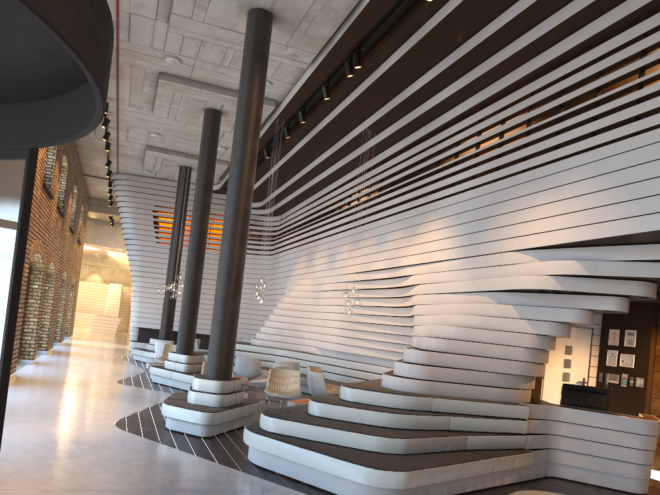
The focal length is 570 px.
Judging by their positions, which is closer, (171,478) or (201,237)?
(171,478)

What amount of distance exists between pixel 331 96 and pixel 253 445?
23.8ft

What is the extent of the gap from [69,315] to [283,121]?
49.5ft

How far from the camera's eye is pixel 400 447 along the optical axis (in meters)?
5.69

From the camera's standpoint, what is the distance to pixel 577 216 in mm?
6705

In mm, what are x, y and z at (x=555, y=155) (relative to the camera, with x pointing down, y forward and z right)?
(-1123, 7259, 2776)

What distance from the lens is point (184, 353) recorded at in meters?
11.9

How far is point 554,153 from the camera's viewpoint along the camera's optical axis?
7273 mm

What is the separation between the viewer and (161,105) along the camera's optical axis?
42.1 ft

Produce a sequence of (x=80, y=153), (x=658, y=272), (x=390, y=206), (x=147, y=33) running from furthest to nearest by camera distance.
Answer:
(x=80, y=153) > (x=390, y=206) > (x=147, y=33) > (x=658, y=272)

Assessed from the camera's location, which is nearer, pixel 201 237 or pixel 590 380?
pixel 590 380

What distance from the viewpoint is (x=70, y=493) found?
14.7 ft

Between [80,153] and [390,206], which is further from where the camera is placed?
[80,153]

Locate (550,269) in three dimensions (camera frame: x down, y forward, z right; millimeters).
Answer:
(272, 6987, 2668)

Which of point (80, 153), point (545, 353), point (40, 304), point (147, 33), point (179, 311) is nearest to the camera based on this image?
point (545, 353)

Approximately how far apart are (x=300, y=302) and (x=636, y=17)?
1067 centimetres

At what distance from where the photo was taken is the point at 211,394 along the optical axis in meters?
7.57

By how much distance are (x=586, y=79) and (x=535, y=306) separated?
9.12 feet

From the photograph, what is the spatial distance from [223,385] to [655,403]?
6.53 metres

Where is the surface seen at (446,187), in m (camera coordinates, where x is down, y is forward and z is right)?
(-1.00, 9.77, 1.94)

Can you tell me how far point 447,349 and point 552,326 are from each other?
1324 millimetres

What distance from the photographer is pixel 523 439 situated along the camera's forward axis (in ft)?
22.4

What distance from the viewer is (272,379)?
1012cm
